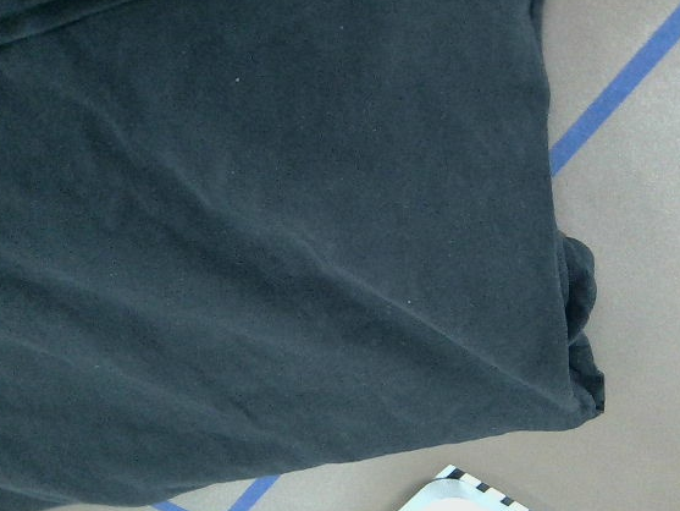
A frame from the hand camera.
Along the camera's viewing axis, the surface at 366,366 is twenty-eight centimetres out.
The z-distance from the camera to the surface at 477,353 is twenty-six centimetres.
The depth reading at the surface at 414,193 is twenty-four centimetres.
